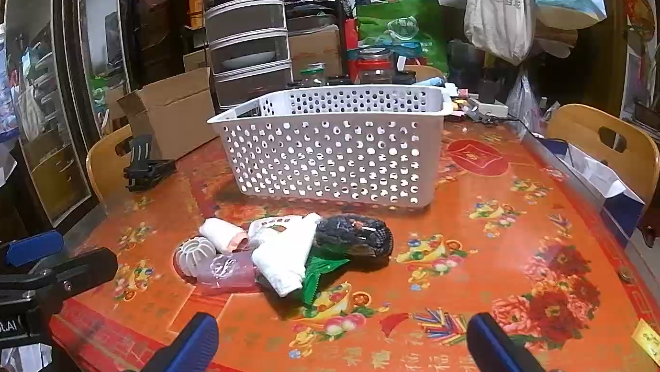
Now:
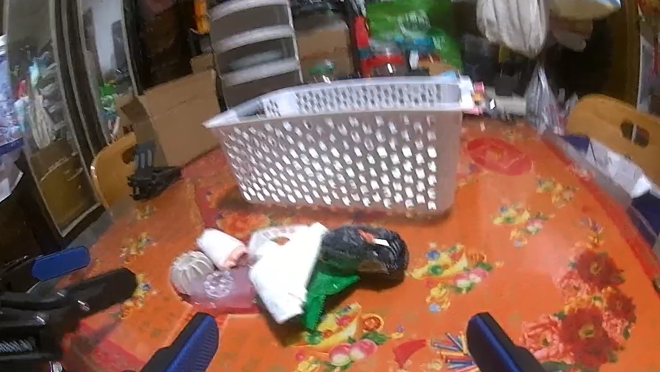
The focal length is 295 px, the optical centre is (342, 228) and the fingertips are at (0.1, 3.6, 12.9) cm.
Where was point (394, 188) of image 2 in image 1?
[380, 183]
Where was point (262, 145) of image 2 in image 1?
[261, 142]
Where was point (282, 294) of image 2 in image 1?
[284, 271]
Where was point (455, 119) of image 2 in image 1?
[437, 124]
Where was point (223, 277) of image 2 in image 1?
[226, 260]
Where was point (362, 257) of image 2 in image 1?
[353, 242]
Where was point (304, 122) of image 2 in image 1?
[299, 122]
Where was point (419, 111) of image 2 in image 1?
[405, 115]
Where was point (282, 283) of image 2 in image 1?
[283, 262]
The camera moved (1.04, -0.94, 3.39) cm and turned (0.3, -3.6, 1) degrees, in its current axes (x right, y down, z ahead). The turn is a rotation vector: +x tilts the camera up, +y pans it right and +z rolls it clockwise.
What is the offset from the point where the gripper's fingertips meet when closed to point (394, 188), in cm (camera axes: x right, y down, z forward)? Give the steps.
Match in image 1: (380, 183)
Lens distortion: small
Without the rotation = (380, 183) rotated by (-0.3, 3.6, -1) degrees = (398, 183)
Shift in y = 183 - 188 = -5 px, too small to triangulate
Depth by eye ~ 29.2 cm
Right of the camera = (x - centre x) * depth / focal length = (394 - 342) * 29.2 / 295 = 5.1 cm
Down from the camera = (y - centre y) * depth / focal length = (188 - 228) * 29.2 / 295 = -4.0 cm
Offset = (right, down, depth) - fingertips = (5.1, -4.0, 29.2) - (0.1, 3.6, 12.9) = (5.0, -7.6, 16.3) cm
Would the fingertips close on that exact spot? no
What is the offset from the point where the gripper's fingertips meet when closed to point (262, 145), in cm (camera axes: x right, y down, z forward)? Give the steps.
Match in image 1: (261, 142)
Lens distortion: small
Without the rotation = (261, 142) rotated by (-0.3, 3.6, -1) degrees = (279, 146)
Shift in x = 279 - 262 = 17 px
Pixels from centre = 279 - 342 = -63 px
Depth = (focal length * move right - pixels from centre * move ahead) / shift = (295 * 1.04 - (-63) * 3.39) / 17 = (306.8 - (-213.57)) / 17 = 520.37 / 17 = 30.6 cm
Right of the camera ~ -8.7 cm
Down from the camera ~ -9.0 cm
Offset = (right, down, depth) - fingertips = (-8.7, -9.0, 30.6) - (0.1, 3.6, 12.9) = (-8.8, -12.6, 17.7) cm
Would the fingertips close on that exact spot? no
